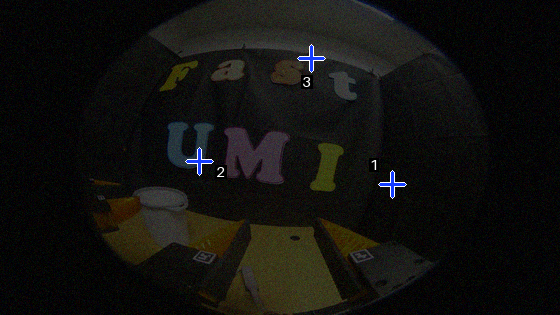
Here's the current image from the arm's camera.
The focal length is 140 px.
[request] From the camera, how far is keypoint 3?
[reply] 71.8 cm
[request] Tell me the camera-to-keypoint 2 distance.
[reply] 65.2 cm
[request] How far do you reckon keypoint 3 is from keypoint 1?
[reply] 107.1 cm
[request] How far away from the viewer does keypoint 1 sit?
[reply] 62.0 cm
